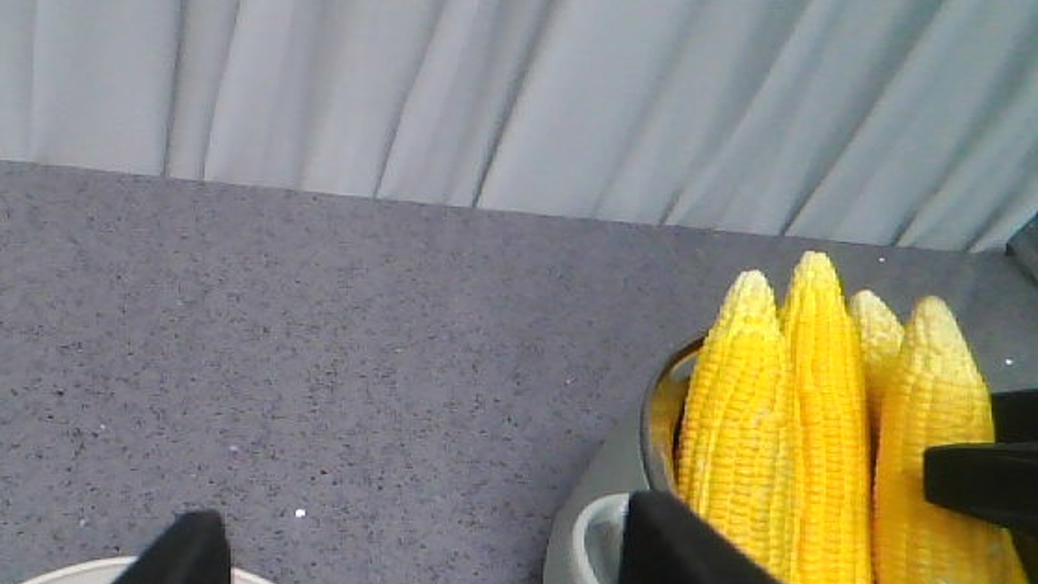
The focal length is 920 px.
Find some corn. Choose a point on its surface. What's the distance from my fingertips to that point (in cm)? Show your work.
Where the fingertips would meet: pixel (424, 564), depth ≈ 12.0 cm
Corn: pixel (834, 583), depth ≈ 38.6 cm
Ahead = object depth − fingertip depth = 38.6 − 12.0 = 26.6 cm
Right of the fingertips ≈ 17.0 cm
Down from the fingertips ≈ 7.3 cm
Distance = √(ahead² + right² + down²) = √(26.6² + 17.0² + 7.3²) = 32.4 cm
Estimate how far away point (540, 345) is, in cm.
62.5
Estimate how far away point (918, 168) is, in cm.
84.2
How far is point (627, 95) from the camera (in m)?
0.695
